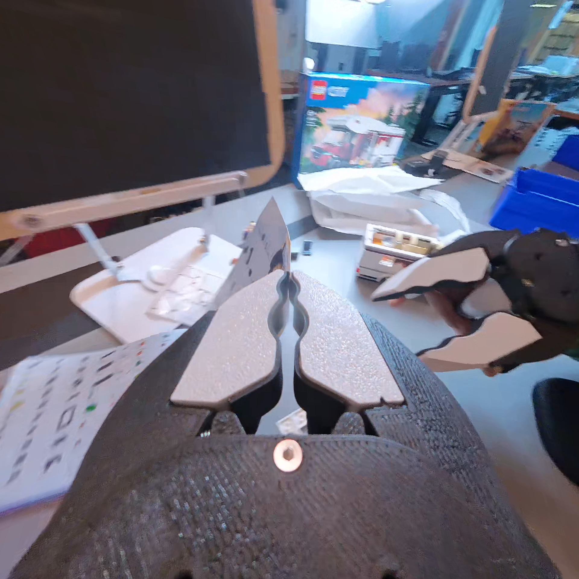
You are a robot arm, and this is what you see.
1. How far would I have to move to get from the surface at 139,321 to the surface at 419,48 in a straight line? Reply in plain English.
Best guess: 4.943 metres.
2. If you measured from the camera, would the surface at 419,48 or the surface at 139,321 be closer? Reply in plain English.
The surface at 139,321.
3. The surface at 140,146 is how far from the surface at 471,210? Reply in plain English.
roughly 0.811 metres
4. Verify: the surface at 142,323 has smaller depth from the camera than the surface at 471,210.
Yes
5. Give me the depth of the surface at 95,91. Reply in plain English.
0.199 metres or so.
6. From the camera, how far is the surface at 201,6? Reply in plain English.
Roughly 0.216 metres from the viewpoint.
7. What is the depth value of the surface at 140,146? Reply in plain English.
Somewhere near 0.228 metres.
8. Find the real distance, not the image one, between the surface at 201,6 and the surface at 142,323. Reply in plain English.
~0.333 metres
